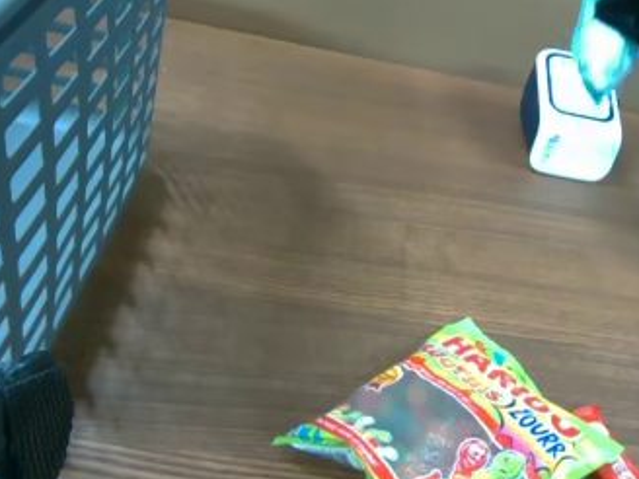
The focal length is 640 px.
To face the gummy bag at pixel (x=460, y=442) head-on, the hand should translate 38 mm right and 229 mm down.
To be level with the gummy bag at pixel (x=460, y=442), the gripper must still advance 180 mm.
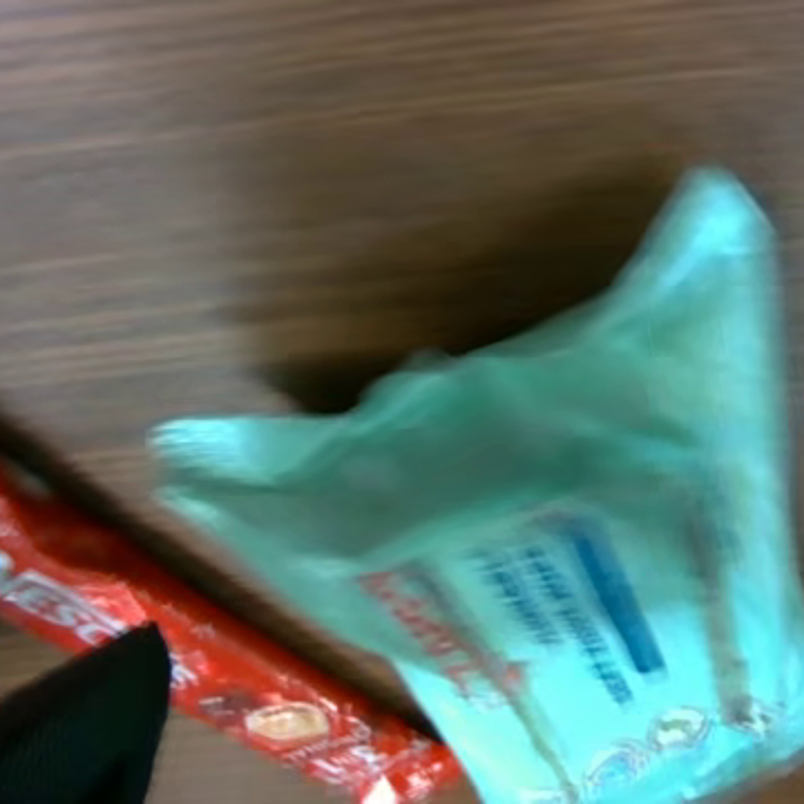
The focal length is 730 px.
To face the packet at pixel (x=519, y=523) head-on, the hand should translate 3 mm right and 13 mm up.
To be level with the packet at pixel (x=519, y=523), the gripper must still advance 14 mm.
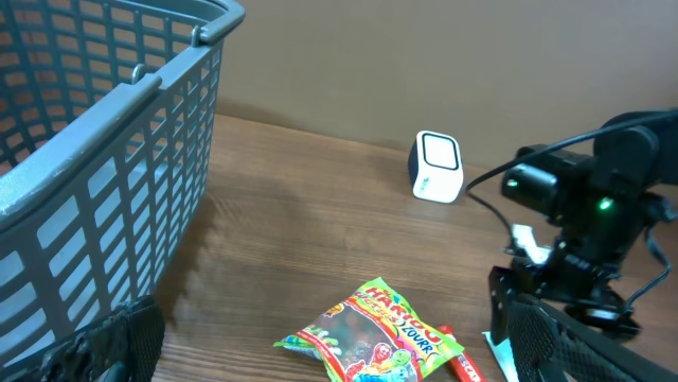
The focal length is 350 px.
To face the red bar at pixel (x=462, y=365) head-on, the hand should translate 143 mm right and 284 mm down.
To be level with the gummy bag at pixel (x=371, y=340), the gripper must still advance 185 mm.
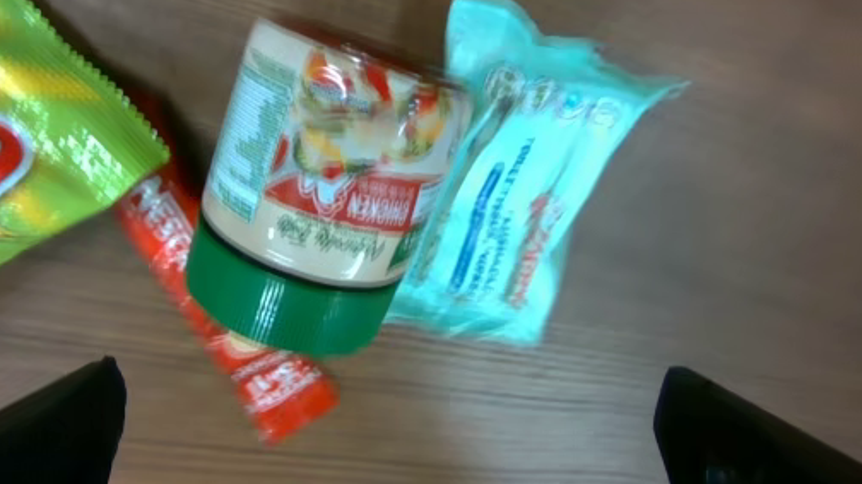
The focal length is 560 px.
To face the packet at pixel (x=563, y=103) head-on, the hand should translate 57 mm right and 20 mm up.
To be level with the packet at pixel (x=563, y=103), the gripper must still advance 108 mm.
